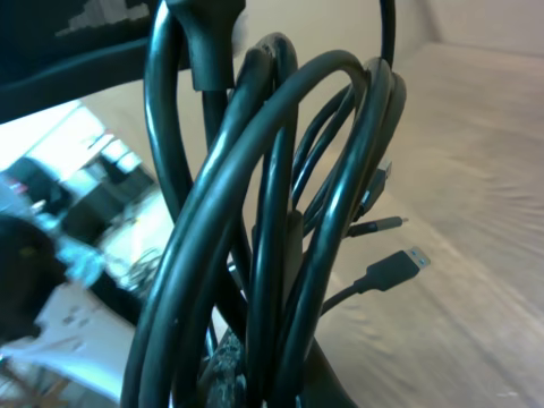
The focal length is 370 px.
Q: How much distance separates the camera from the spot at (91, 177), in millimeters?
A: 3792 mm
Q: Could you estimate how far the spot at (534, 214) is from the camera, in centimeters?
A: 47.1 cm
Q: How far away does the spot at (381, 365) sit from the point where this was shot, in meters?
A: 0.468 m
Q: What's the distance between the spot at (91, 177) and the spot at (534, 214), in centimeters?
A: 398.7 cm
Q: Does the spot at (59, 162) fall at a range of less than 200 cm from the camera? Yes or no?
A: no
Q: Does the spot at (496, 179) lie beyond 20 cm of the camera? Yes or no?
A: yes
